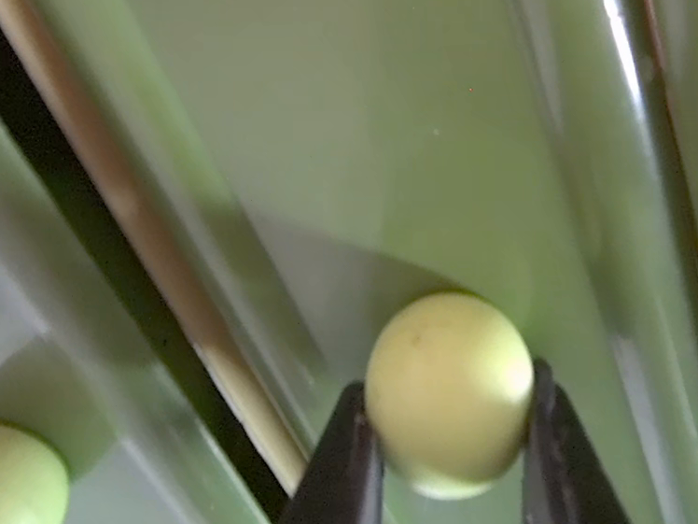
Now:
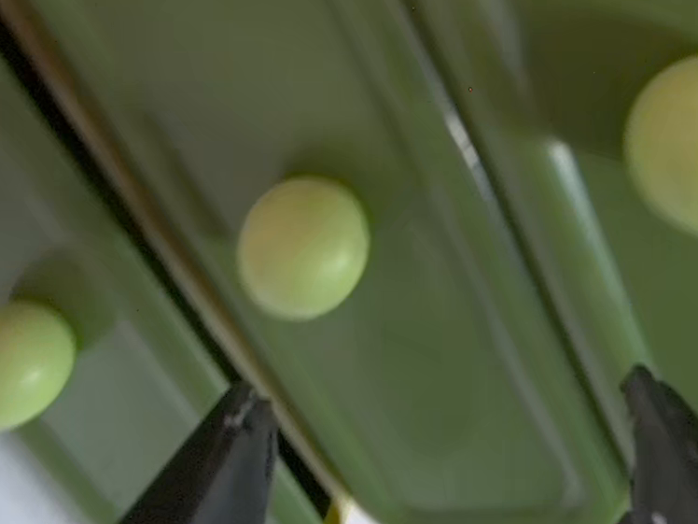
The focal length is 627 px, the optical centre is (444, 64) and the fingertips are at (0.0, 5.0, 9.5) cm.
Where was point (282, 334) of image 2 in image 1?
[398, 499]
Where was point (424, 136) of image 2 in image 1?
[634, 263]
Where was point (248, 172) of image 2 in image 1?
[371, 290]
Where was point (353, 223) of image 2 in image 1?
[516, 365]
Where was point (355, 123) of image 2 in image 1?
[539, 236]
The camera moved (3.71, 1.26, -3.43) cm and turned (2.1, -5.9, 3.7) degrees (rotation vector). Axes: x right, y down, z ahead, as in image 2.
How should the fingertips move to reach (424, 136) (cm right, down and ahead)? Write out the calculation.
Same point in image 1: (634, 263)
Lens distortion: small
Corrected for the turn = (634, 263) rotated by (-2.1, 5.9, -3.7) degrees = (724, 281)
Parallax in x = 724 - 424 = 300 px
Pixels from centre = 724 - 444 = 280 px
Depth = (focal length * move right - pixels from centre * move ahead) / parallax = (627 * 3.71 - 280 * (-3.43)) / 300 = (2326.17 - (-960.4)) / 300 = 3286.57 / 300 = 11.0 cm
Right of the camera = (x - centre x) * depth / focal length = (424 - 444) * 11.0 / 627 = -0.4 cm
Down from the camera = (y - centre y) * depth / focal length = (136 - 64) * 11.0 / 627 = 1.3 cm
Offset = (right, down, depth) - fingertips = (-0.4, 1.3, 11.0) - (0.0, 5.0, 9.5) = (-0.4, -3.7, 1.5) cm
Would the fingertips close on that exact spot? no
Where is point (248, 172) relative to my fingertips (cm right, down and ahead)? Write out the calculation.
Same point in image 1: (371, 290)
Lens distortion: small
Corrected for the turn = (371, 290) rotated by (-2.1, 5.9, -3.7) degrees = (451, 317)
Parallax in x = 451 - 248 = 203 px
Pixels from centre = 451 - 444 = 7 px
Depth = (focal length * move right - pixels from centre * move ahead) / parallax = (627 * 3.71 - 7 * (-3.43)) / 203 = (2326.17 - (-24.01)) / 203 = 2350.18 / 203 = 11.6 cm
Right of the camera = (x - centre x) * depth / focal length = (248 - 444) * 11.6 / 627 = -3.6 cm
Down from the camera = (y - centre y) * depth / focal length = (172 - 64) * 11.6 / 627 = 2.0 cm
Offset = (right, down, depth) - fingertips = (-3.6, 2.0, 11.6) - (0.0, 5.0, 9.5) = (-3.6, -3.0, 2.1) cm
Would the fingertips close on that exact spot? no
